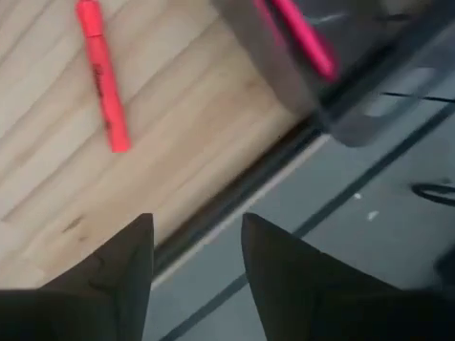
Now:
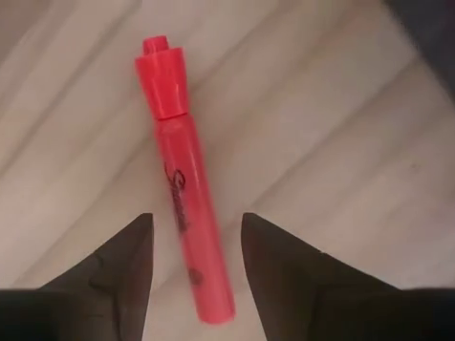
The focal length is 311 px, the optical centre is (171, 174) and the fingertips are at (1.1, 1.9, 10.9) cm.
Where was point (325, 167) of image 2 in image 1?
[177, 71]
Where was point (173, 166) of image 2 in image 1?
[96, 63]
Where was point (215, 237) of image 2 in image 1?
[120, 105]
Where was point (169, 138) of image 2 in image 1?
[93, 48]
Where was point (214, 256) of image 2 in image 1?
[118, 113]
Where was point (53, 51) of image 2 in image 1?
out of view
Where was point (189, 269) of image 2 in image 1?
[105, 121]
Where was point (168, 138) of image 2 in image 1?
[93, 48]
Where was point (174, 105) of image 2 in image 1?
[95, 30]
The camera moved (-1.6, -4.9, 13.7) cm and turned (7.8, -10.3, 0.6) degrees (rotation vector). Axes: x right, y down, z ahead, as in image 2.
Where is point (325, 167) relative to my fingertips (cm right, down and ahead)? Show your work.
Same point in image 1: (177, 71)
Lens distortion: small
Corrected for the turn = (177, 71) rotated by (-7.8, 10.3, -0.6) degrees = (232, 114)
Disparity in x = 232 - 325 = -93 px
Pixels from centre = 232 - 171 = 61 px
Depth = (focal length × move right - pixels from centre × move ahead) / disparity = (311 × (-1.6) - 61 × 13.7) / (-93) = (-497.6 - 835.7) / (-93) = -1333.3 / (-93) = 14.3 cm
Right of the camera = (x - centre x) × depth / focal length = (325 - 171) × 14.3 / 311 = 7.1 cm
Down from the camera = (y - centre y) × depth / focal length = (167 - 174) × 14.3 / 311 = -0.3 cm
From the fingertips = (right, down, depth) - fingertips = (7.1, -0.3, 14.3) - (1.1, 1.9, 10.9) = (6.0, -2.2, 3.4) cm
Between the fingers? no
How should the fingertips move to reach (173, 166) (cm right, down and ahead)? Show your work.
Same point in image 1: (96, 63)
Lens distortion: small
Corrected for the turn = (96, 63) rotated by (-7.8, 10.3, -0.6) degrees = (154, 112)
Disparity in y = 112 - 166 = -54 px
Pixels from centre = 112 - 174 = -62 px
Depth = (focal length × move down - pixels from centre × move ahead) / disparity = (311 × (-4.9) - (-62) × 13.7) / (-54) = (-1523.9 - (-849.4)) / (-54) = -674.5 / (-54) = 12.5 cm
Right of the camera = (x - centre x) × depth / focal length = (173 - 171) × 12.5 / 311 = 0.1 cm
Down from the camera = (y - centre y) × depth / focal length = (166 - 174) × 12.5 / 311 = -0.3 cm
From the fingertips = (right, down, depth) - fingertips = (0.1, -0.3, 12.5) - (1.1, 1.9, 10.9) = (-1.0, -2.2, 1.6) cm
Between the fingers? no
